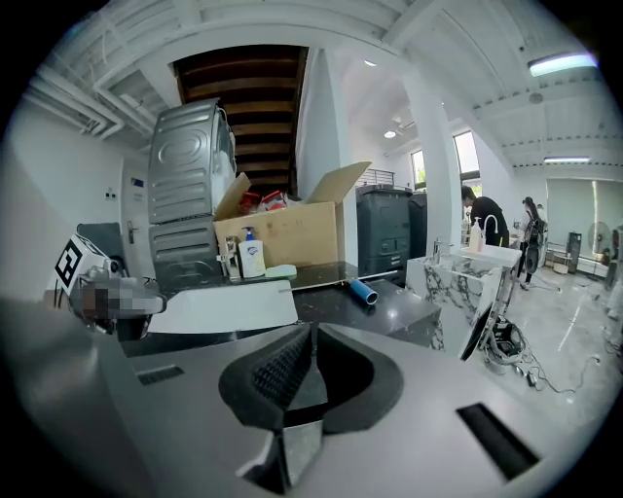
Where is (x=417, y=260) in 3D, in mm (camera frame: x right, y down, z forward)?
(654, 68, 820)

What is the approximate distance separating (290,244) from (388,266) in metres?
0.959

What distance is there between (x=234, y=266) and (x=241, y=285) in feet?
0.348

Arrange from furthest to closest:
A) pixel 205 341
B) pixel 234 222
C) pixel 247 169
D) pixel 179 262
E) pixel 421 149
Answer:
1. pixel 247 169
2. pixel 421 149
3. pixel 179 262
4. pixel 234 222
5. pixel 205 341

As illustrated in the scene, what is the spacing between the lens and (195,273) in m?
0.790

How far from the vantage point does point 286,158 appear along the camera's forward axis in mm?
1971

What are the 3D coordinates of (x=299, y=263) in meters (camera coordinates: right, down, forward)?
(-0.068, 0.064, 0.686)

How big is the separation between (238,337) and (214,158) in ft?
3.458

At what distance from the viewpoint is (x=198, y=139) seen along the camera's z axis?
66.1cm

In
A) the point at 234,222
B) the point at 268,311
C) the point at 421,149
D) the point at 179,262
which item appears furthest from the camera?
the point at 421,149

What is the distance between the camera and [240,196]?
0.853m

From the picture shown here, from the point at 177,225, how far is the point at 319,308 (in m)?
0.987

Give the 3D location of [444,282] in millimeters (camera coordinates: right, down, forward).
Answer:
(667, 169, 597)

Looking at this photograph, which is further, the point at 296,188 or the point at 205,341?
the point at 296,188

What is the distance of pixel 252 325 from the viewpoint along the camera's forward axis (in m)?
0.287

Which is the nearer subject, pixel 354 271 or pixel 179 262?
pixel 354 271

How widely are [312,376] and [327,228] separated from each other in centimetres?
57.1

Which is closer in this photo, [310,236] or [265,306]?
[265,306]

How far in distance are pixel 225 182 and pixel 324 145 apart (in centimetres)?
83.8

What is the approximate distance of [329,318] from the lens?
0.284m

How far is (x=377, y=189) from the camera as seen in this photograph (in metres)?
1.032

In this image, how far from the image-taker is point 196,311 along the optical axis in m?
0.328

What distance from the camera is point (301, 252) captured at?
671 mm
